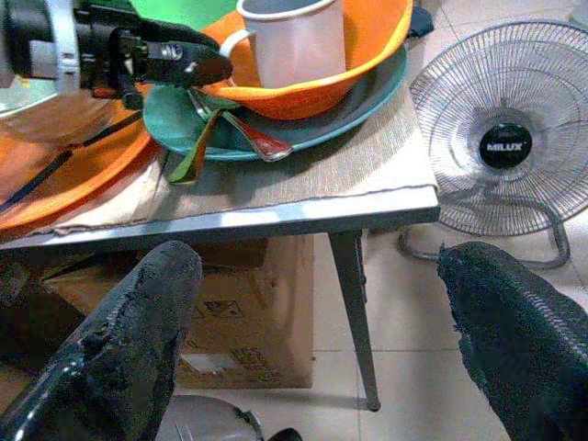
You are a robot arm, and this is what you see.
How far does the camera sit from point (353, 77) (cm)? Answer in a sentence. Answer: From the lens, point (353, 77) is about 26.0 cm away.
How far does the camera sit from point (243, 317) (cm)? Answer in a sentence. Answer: From the lens, point (243, 317) is about 56.7 cm away.
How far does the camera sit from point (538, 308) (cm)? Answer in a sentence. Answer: From the lens, point (538, 308) is about 6.5 cm away.
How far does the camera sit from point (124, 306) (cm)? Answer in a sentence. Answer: From the lens, point (124, 306) is about 6.7 cm away.
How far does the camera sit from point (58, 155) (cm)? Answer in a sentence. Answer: From the lens, point (58, 155) is about 37.1 cm away.
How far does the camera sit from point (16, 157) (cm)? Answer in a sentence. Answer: From the lens, point (16, 157) is about 39.4 cm away.
